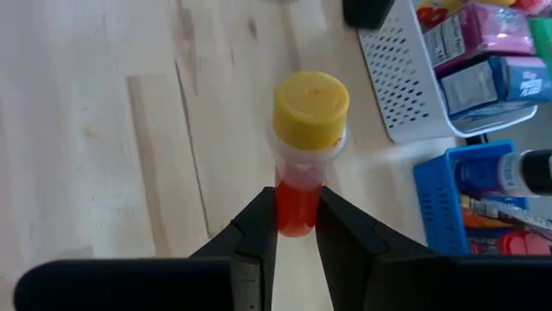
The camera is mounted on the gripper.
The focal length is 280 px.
Query: Width of the yellow cap at (311, 96) please. (Unit: inches) Just the number.
Result: 0.6
Query: what is distance of the small bottle at (307, 130) to the camera
(Unit: inches) Just the number.
Result: 2.3
Query: Which lies at a shorter distance from the camera: the yellow cap at (311, 96) or the blue bin at (434, 175)?
Result: yellow cap
